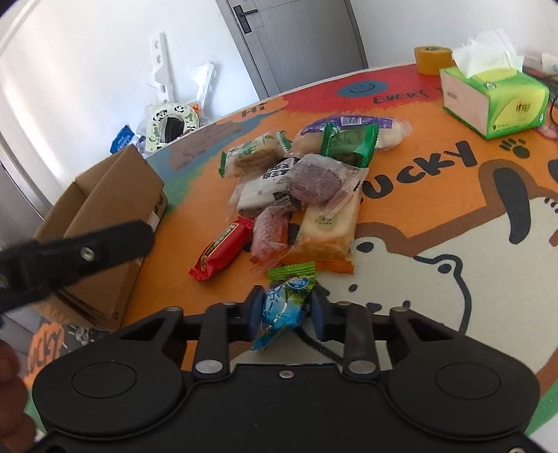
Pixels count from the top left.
What is the distance between the camera and pixel column 446, row 239?
A. 164 mm
B. 43 mm
C. 22 mm
D. 84 mm
=> A.
Work out which of pixel column 193, row 122 and pixel column 258, row 361 is closer to the camera.
A. pixel column 258, row 361
B. pixel column 193, row 122
=> A.
Less than 100 mm from the camera: is that where pixel column 225, row 337 is?
A. No
B. Yes
=> B.
Which of pixel column 259, row 266 and pixel column 504, row 258 is the camera farther from?
A. pixel column 259, row 266
B. pixel column 504, row 258
=> A.
how far is it pixel column 504, row 258 to pixel column 258, row 361
A. 184 mm
B. 20 mm
C. 88 mm
D. 42 mm
=> A.
Guess how far pixel column 150, row 58 is from the lens.
A. 359 mm
B. 565 mm
C. 1397 mm
D. 889 mm
=> C.
If you stretched a string from pixel column 150, row 58 straight to pixel column 225, row 337, how long would it be?
A. 1116 mm
B. 2085 mm
=> B.
